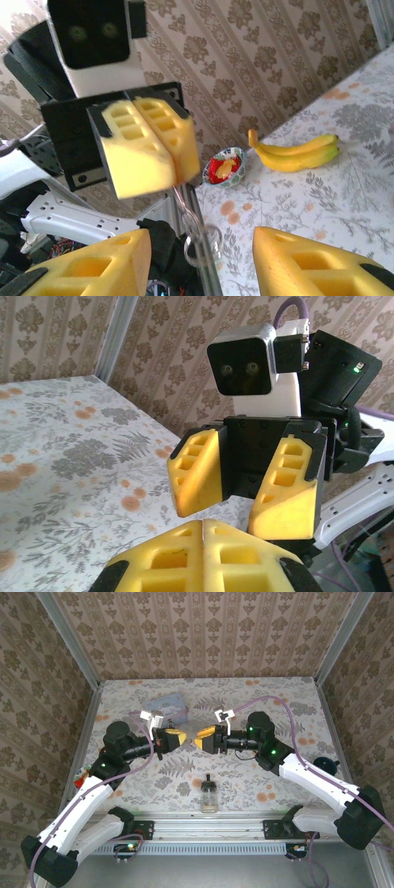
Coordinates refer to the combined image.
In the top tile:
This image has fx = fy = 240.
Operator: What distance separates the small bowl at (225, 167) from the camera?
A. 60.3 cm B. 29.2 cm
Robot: A. 60.3 cm
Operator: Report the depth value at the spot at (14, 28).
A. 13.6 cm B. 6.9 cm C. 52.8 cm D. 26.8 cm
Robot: C. 52.8 cm
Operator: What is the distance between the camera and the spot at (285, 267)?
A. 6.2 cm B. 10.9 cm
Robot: A. 6.2 cm
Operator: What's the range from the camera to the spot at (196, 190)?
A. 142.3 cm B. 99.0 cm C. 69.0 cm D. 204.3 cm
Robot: C. 69.0 cm
